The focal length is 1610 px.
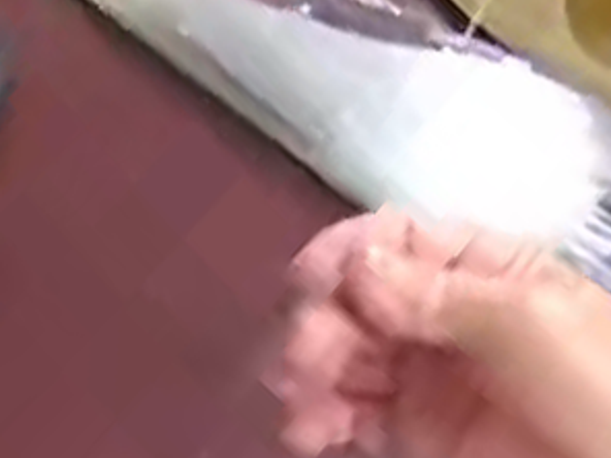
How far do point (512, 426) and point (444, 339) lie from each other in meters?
0.03

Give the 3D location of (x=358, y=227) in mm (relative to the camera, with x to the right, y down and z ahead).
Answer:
(14, 0, 442)

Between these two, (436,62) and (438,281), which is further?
(436,62)

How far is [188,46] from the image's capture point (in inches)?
28.09

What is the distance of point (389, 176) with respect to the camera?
2.213 feet

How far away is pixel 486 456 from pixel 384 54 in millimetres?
276

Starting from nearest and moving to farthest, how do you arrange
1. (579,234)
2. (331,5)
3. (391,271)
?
(391,271)
(579,234)
(331,5)

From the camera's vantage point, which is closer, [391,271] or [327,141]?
[391,271]

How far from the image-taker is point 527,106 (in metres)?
0.67

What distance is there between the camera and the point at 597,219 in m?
0.68

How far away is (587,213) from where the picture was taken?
677 mm

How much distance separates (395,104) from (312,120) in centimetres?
3.6

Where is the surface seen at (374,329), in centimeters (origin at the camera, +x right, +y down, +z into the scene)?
(1.9, 2.8, 44.6)

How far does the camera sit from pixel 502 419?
44.1 centimetres

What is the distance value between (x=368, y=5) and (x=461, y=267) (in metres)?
0.33

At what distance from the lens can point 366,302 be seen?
1.450 ft

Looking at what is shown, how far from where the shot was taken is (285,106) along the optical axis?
68.6cm

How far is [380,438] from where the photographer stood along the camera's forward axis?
47.1 cm

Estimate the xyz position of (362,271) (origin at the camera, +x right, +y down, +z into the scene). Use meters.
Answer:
(0.015, 0.011, 0.436)

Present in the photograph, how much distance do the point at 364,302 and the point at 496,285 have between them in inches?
1.43

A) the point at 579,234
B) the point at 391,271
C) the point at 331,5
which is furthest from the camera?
the point at 331,5

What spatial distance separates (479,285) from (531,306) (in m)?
0.01

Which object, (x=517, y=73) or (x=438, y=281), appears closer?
(x=438, y=281)
